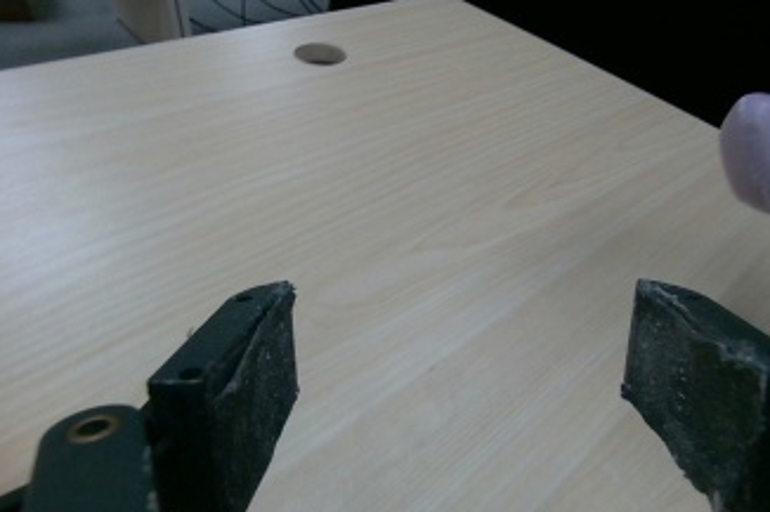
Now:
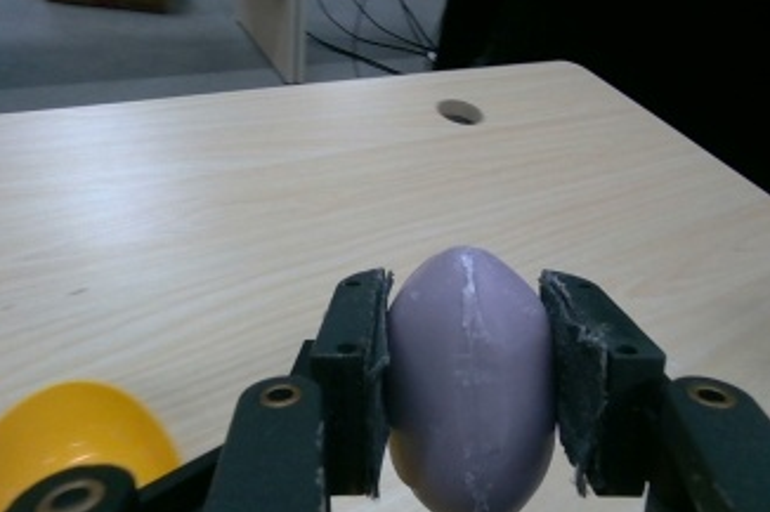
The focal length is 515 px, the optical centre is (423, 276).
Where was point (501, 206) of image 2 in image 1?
[366, 139]
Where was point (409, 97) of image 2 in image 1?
[267, 46]
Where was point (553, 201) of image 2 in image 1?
[424, 128]
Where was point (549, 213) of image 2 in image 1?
[419, 140]
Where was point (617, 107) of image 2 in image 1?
[492, 30]
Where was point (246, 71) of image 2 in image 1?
hidden
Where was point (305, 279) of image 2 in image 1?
[137, 243]
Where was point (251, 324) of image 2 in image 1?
[69, 300]
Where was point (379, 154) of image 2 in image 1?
[226, 105]
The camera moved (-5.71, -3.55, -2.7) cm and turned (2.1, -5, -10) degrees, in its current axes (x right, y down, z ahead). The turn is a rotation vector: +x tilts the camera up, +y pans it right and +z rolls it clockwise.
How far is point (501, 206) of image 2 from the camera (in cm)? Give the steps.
Same point in image 1: (366, 139)
Lens distortion: small
Corrected for the turn = (366, 139) rotated by (-2.1, 5, 10) degrees = (434, 156)
Disparity in x = 434 − 501 = -67 px
Pixels from centre = 434 − 423 = 11 px
Depth = (focal length × move right − pixels from centre × move ahead) ÷ disparity = (515 × (-5.71) − 11 × (-2.7)) ÷ (-67) = (-2940.65 − (-29.7)) ÷ (-67) = -2910.95 ÷ (-67) = 43.4 cm
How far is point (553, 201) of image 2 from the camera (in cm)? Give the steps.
Same point in image 1: (424, 128)
Lens distortion: small
Corrected for the turn = (424, 128) rotated by (-2.1, 5, 10) degrees = (493, 154)
Disparity in x = 493 − 553 = -60 px
Pixels from centre = 493 − 423 = 70 px
Depth = (focal length × move right − pixels from centre × move ahead) ÷ disparity = (515 × (-5.71) − 70 × (-2.7)) ÷ (-60) = (-2940.65 − (-189)) ÷ (-60) = -2751.65 ÷ (-60) = 45.9 cm
